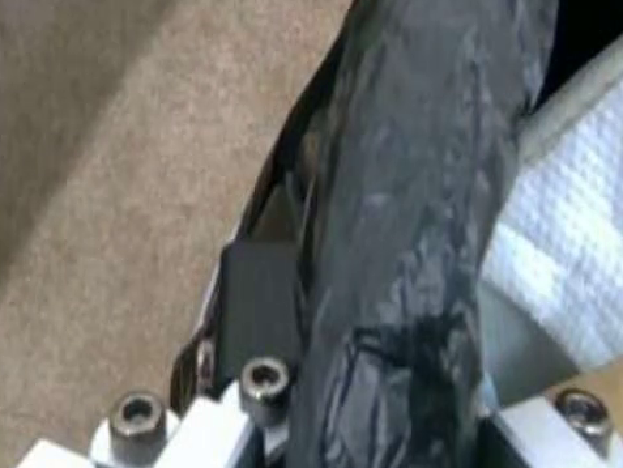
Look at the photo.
Question: Depth reading at the surface at x=621, y=158?
Answer: Depth: 7.5 in.

Question: does the surface at x=574, y=183 sit closer to the lens than the surface at x=170, y=1 does
Answer: yes

Question: Which sits closer to the camera, the surface at x=554, y=266 or the surface at x=89, y=335, in this frame?
Answer: The surface at x=554, y=266 is the nearer one.

Question: How far is the surface at x=89, y=335 to the surface at x=554, y=266?
Answer: ~15.2 in

